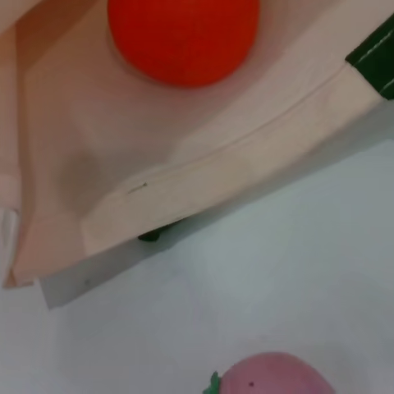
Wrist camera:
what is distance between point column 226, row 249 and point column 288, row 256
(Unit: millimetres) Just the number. 39
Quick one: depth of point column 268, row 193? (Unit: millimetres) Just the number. 329
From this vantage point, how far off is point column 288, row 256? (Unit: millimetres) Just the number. 313
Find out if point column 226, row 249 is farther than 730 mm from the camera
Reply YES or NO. NO
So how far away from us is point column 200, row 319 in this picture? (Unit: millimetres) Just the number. 305
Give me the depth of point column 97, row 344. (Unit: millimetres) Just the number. 307
